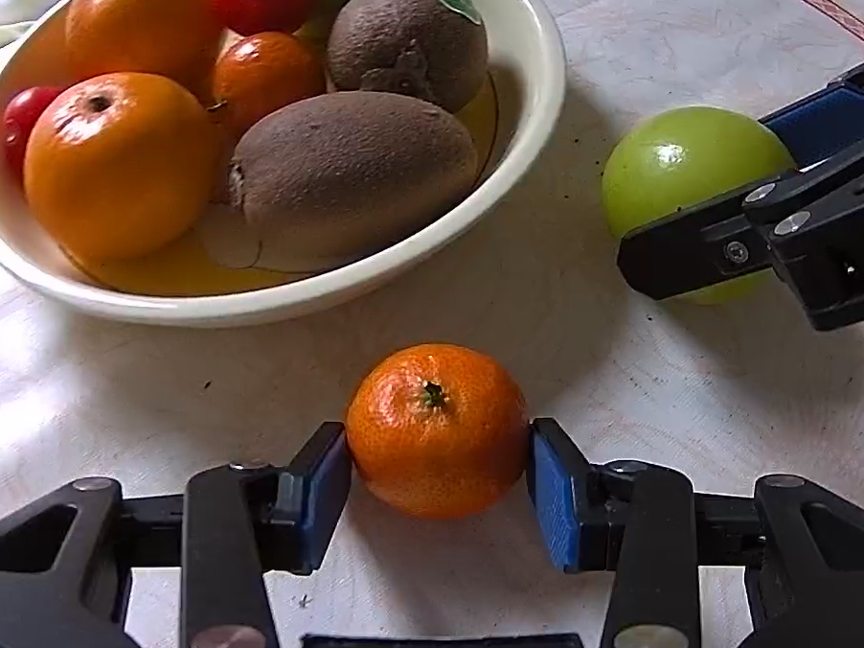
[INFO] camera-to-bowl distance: 8.8 inches
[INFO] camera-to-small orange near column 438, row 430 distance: 5.2 inches
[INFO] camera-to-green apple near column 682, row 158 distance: 6.8 inches
